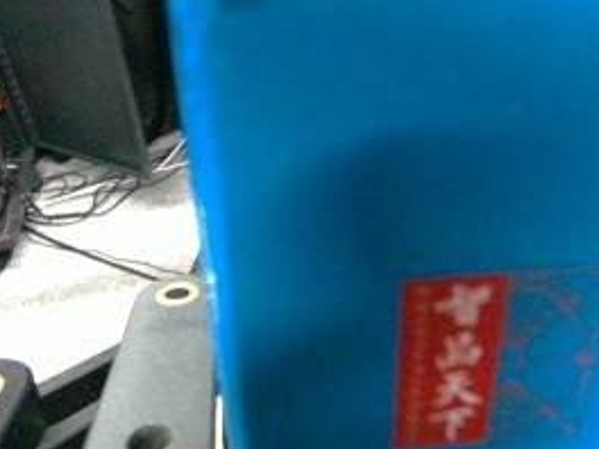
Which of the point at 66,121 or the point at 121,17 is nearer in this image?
the point at 121,17

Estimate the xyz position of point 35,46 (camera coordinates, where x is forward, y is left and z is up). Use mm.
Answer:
(1514, 790, 534)

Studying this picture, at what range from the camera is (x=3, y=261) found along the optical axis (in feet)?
4.803

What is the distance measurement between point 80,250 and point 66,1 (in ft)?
2.301

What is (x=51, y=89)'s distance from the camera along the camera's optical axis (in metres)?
1.604

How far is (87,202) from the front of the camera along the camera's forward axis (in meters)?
1.738

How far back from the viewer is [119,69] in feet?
4.590

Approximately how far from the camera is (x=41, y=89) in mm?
1626

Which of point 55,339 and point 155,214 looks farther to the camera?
point 155,214

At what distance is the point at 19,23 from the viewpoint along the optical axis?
4.878ft

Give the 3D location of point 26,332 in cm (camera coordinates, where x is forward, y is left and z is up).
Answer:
(126.7, 68.7, -27.2)

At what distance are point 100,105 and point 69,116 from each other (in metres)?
0.190

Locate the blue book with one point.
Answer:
[477, 205]

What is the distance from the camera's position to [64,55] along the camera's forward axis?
147.3 cm

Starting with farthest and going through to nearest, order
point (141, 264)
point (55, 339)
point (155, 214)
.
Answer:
point (155, 214) → point (141, 264) → point (55, 339)

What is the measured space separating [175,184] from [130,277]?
0.498 metres

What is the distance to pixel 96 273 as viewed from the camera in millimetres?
1445

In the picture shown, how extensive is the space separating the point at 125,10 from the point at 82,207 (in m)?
0.672
